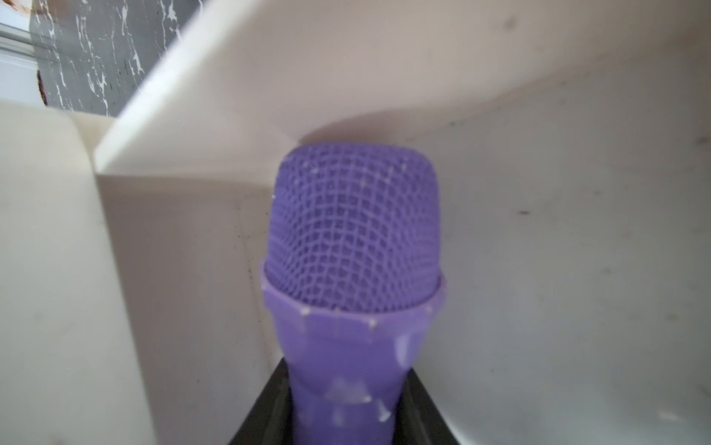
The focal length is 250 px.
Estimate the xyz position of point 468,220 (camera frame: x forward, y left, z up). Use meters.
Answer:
(0.085, -0.042, 0.002)

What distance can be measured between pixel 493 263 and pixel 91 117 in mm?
123

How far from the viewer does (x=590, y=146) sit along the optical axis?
67mm

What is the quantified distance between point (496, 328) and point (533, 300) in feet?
0.049

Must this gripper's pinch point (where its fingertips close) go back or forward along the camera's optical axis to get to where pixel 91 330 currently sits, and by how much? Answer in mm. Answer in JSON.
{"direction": "back", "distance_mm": 39}

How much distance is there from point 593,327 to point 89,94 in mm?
437

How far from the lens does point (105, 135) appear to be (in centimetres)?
6.1

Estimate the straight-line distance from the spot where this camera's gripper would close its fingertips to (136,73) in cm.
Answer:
26.7

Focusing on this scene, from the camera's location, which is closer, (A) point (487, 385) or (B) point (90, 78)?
(A) point (487, 385)

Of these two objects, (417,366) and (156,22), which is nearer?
(417,366)

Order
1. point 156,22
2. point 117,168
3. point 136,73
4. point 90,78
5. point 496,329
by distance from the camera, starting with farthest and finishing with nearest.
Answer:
point 90,78, point 136,73, point 156,22, point 496,329, point 117,168

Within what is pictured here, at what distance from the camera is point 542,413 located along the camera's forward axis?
0.266ft

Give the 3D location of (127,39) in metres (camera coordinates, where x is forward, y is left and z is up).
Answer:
(0.208, 0.182, 0.146)

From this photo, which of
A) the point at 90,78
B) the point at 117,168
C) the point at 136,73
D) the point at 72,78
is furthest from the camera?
the point at 72,78

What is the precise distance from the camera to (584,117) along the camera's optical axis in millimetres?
66

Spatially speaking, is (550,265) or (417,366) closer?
(550,265)

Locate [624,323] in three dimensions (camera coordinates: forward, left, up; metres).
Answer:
(0.068, -0.076, -0.025)

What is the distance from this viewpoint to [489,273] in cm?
8.4

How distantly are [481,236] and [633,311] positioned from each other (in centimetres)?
4.0

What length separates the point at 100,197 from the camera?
0.064 metres

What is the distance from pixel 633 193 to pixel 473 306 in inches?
2.01

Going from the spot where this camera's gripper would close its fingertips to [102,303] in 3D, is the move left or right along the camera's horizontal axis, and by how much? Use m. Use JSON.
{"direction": "left", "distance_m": 0.058}

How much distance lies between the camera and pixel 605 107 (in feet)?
0.210

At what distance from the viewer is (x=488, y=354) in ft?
0.287

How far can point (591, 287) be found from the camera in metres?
0.070

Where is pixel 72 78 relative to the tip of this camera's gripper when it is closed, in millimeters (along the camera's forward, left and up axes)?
(205, 330, 218)
